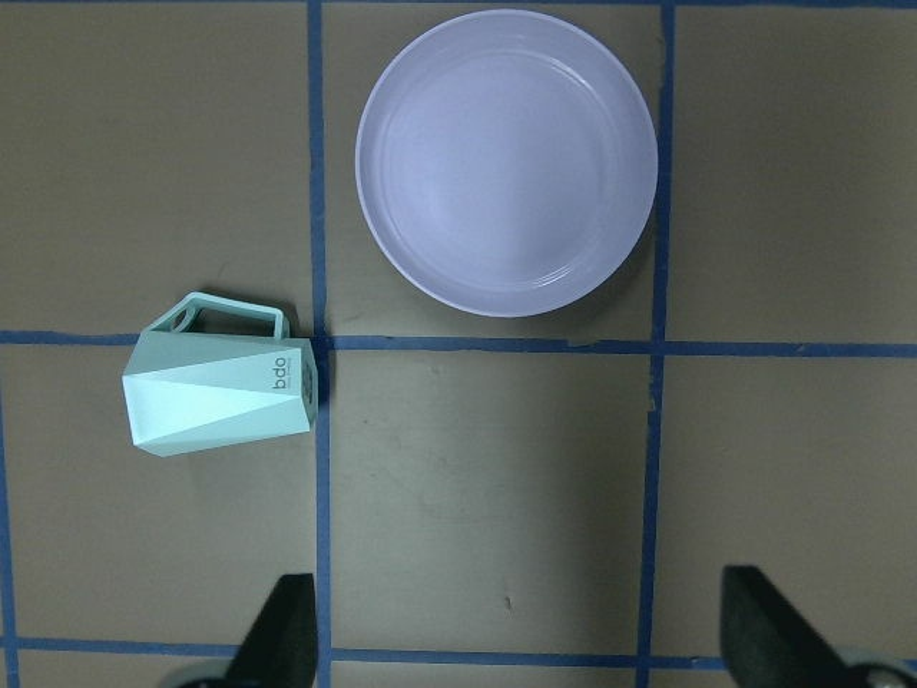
(1) How far must the end effector move forward until its tips are level with the plate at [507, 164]?
Solution: approximately 32 centimetres
(2) I'd like to know the vertical offset, gripper frame, from my fingers' line to the plate.
Solution: 15 centimetres up
